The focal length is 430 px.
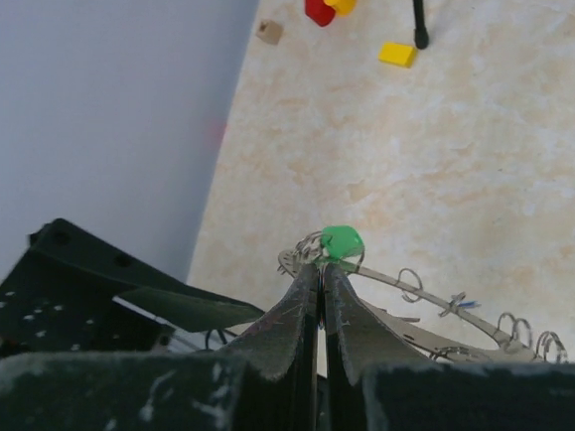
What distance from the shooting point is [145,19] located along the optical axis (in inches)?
28.93

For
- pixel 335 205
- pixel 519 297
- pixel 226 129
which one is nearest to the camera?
pixel 519 297

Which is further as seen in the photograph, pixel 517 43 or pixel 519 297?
pixel 517 43

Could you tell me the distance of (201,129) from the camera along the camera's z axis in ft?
2.731

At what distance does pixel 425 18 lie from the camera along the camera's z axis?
1.791 ft

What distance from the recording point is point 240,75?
80.5cm

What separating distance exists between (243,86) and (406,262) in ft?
1.531

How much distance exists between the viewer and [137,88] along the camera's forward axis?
2.434 ft

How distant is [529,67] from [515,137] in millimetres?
81

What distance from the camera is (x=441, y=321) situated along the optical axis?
450mm

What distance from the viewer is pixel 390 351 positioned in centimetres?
7.6

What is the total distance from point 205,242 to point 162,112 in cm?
24.0

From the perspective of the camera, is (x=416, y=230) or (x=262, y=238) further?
(x=262, y=238)

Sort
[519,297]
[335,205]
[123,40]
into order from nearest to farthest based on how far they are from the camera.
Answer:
[519,297], [335,205], [123,40]

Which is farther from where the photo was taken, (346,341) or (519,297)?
(519,297)

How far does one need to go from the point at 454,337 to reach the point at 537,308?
0.090 metres

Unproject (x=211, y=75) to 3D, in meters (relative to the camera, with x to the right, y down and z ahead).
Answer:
(-0.142, -0.264, 0.832)

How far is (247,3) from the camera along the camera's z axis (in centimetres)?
86.6

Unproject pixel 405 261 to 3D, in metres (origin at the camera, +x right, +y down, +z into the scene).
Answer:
(0.140, 0.054, 0.495)

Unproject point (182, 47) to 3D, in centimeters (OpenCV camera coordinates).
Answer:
(-18.5, -30.0, 78.6)

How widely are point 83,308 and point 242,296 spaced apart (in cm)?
44.6

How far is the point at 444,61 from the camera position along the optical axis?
0.513 metres

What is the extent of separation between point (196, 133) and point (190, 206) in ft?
0.448
